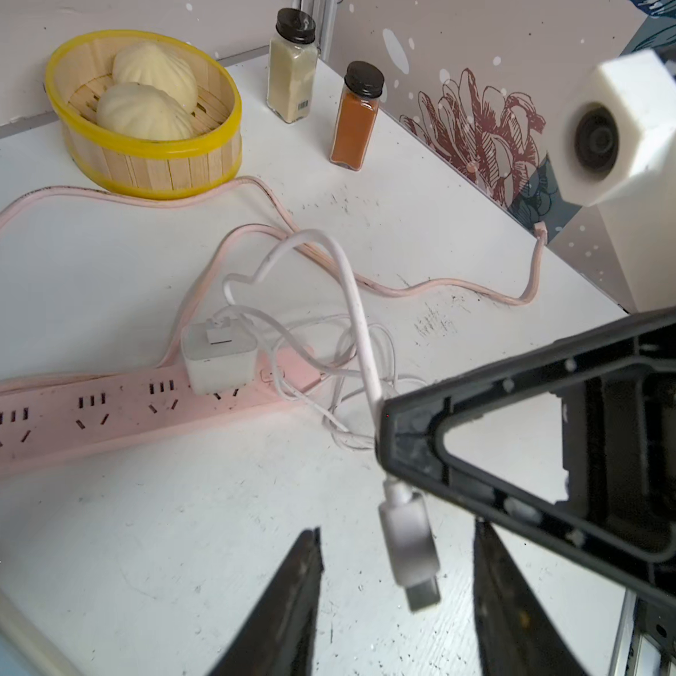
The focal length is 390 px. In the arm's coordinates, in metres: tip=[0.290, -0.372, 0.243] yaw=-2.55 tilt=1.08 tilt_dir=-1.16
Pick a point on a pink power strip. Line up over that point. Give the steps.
Pink power strip: pixel (30, 429)
Going straight down, the gripper lands at: (391, 543)
Offset right in the picture: about -0.178 m
Offset up in the picture: about 0.075 m
Picture right, in the arm's axes = (cos(yaw), sin(yaw)) = (cos(-2.55), sin(-2.55)) = (-0.830, -0.558)
Picture up, in the arm's axes = (-sin(yaw), cos(yaw)) = (0.558, -0.830)
Move = offset right * picture right + offset up * picture up = -0.178 * (-0.830, -0.558) + 0.075 * (0.558, -0.830) = (0.190, 0.037) m
New position = tip + move = (0.290, -0.372) + (0.190, 0.037) = (0.480, -0.335) m
Length of the move = sqrt(0.190^2 + 0.037^2) = 0.194 m
Already lined up (within 0.02 m)? 0.194 >= 0.02, so no
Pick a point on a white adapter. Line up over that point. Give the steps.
White adapter: pixel (216, 346)
Going straight down, the gripper lands at: (391, 543)
Offset right in the picture: about -0.073 m
Offset up in the picture: about 0.118 m
Picture right, in the arm's axes = (cos(yaw), sin(yaw)) = (cos(-2.55), sin(-2.55)) = (-0.830, -0.558)
Picture up, in the arm's axes = (-sin(yaw), cos(yaw)) = (0.558, -0.830)
Move = offset right * picture right + offset up * picture up = -0.073 * (-0.830, -0.558) + 0.118 * (0.558, -0.830) = (0.126, -0.057) m
New position = tip + move = (0.290, -0.372) + (0.126, -0.057) = (0.416, -0.429) m
Length of the move = sqrt(0.126^2 + (-0.057)^2) = 0.138 m
Already lined up (within 0.02 m)? 0.138 >= 0.02, so no
